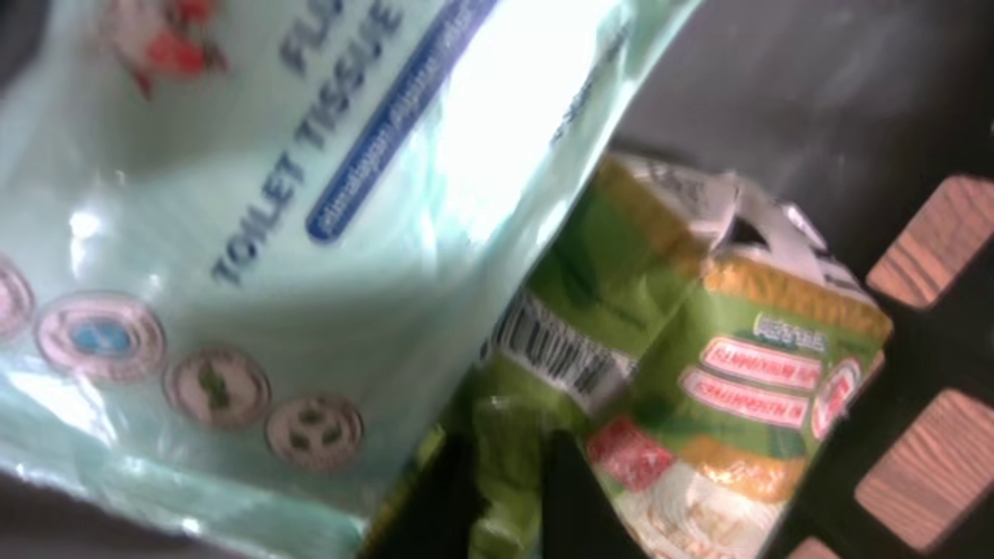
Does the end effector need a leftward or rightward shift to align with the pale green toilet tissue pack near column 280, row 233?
Left.
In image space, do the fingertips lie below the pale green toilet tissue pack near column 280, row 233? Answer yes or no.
Yes.
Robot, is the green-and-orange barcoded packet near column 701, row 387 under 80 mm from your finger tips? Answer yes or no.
Yes.
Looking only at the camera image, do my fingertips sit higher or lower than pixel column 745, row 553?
Higher.
